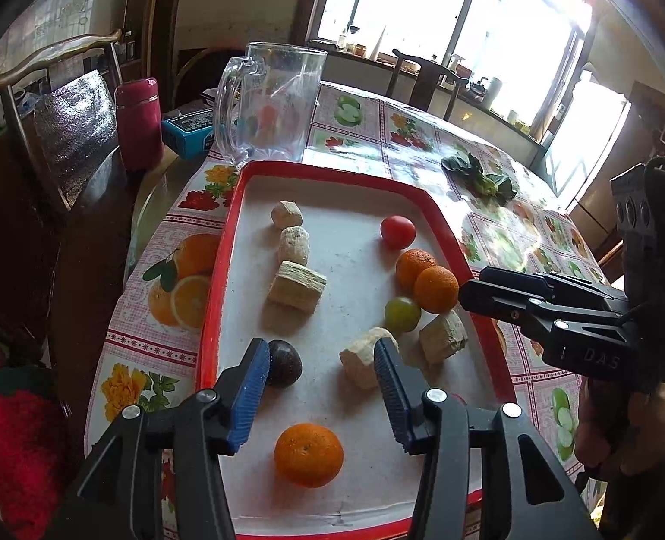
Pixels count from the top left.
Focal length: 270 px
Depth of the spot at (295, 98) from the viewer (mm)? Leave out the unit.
219
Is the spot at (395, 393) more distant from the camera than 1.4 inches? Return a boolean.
true
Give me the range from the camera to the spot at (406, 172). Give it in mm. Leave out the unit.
373
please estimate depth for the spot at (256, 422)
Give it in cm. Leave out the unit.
13.0
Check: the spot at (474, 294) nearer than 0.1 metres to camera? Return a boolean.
false
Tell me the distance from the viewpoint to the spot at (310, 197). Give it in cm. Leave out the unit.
26.5
